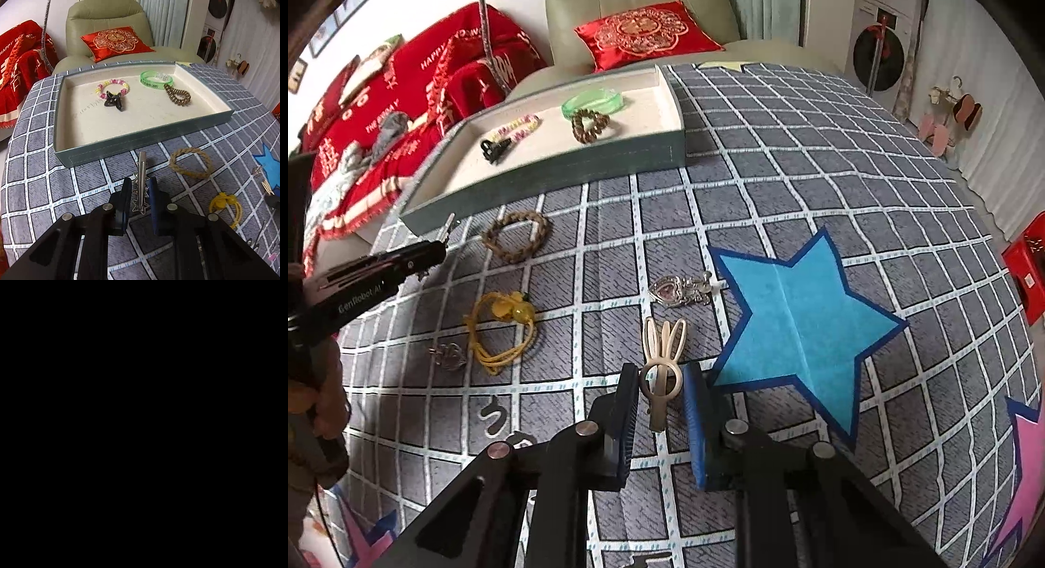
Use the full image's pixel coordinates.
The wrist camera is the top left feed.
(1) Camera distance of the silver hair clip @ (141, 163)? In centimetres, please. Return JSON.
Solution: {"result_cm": 13.5}
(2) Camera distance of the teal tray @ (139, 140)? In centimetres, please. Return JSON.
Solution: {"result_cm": 15.3}
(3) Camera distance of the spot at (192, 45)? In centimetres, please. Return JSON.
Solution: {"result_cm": 103.0}
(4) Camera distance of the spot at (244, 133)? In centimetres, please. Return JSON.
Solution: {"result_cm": 21.4}
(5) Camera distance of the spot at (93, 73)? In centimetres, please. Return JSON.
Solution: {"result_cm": 25.8}
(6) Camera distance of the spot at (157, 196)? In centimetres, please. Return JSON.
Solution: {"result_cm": 8.3}
